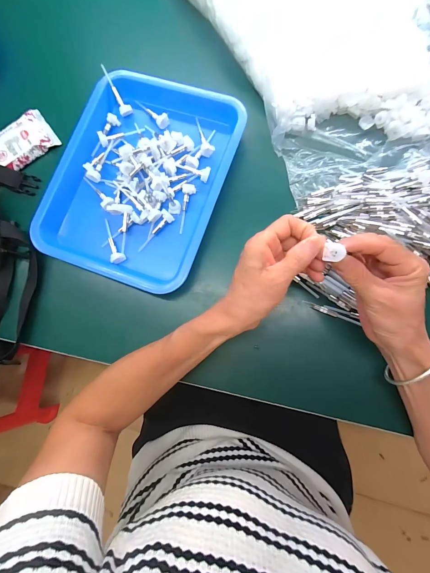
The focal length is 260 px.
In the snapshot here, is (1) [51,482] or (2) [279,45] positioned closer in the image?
(1) [51,482]

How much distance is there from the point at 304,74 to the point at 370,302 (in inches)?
13.07

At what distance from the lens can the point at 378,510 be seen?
3.116 feet

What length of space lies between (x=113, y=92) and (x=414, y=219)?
0.443m

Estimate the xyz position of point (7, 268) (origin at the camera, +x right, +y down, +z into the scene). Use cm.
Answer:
(-29.2, -2.5, 36.6)

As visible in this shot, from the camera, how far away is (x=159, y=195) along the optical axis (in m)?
0.355

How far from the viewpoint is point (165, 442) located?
16.79 inches

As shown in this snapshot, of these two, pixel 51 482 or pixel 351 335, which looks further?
pixel 351 335

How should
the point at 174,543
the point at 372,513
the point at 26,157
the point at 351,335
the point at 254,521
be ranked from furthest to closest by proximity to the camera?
the point at 372,513 → the point at 26,157 → the point at 351,335 → the point at 254,521 → the point at 174,543

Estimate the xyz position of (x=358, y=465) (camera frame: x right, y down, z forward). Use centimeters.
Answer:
(56.2, 70.1, 100.8)

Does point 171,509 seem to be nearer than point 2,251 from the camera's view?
Yes

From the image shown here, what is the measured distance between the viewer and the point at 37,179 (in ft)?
1.285

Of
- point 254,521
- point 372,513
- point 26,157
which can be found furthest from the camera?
point 372,513

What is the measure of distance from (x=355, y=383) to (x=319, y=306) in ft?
0.323

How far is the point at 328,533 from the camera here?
248 millimetres

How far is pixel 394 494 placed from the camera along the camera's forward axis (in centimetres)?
92.2

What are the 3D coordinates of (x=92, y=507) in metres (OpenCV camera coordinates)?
(-0.102, 0.185, 0.216)

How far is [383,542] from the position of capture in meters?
0.920

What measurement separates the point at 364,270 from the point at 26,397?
1.113 metres

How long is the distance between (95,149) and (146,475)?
491 mm

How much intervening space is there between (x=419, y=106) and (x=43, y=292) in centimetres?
56.9

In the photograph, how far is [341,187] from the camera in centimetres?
33.7

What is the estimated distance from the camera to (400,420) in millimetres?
290
